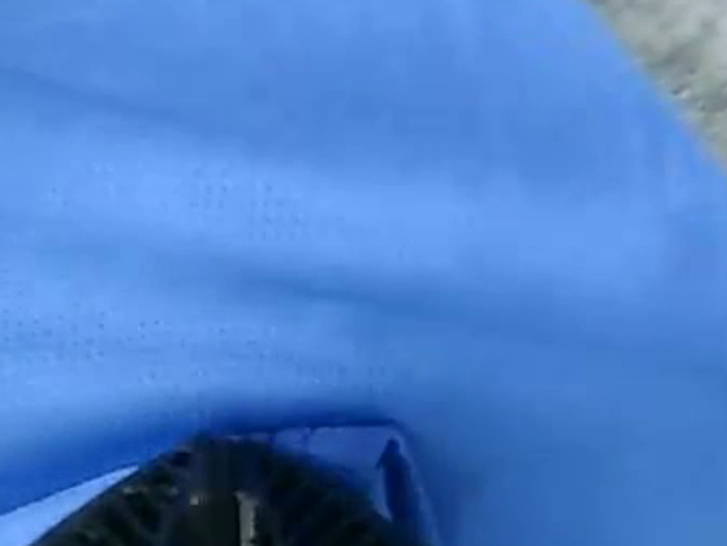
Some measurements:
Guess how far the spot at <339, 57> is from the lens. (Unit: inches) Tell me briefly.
The spot at <339, 57> sits 4.4 inches from the camera.
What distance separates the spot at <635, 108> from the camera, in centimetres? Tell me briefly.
In camera coordinates, the spot at <635, 108> has a depth of 11.2 centimetres.
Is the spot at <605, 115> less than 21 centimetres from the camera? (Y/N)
Y
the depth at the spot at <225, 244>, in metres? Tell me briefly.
The distance from the camera to the spot at <225, 244> is 0.116 metres.
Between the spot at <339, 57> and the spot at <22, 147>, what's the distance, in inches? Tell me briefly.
The spot at <22, 147> lies at a distance from the spot at <339, 57> of about 1.5 inches.
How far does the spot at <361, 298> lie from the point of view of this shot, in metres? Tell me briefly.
In this image, the depth of the spot at <361, 298> is roughly 0.120 metres.
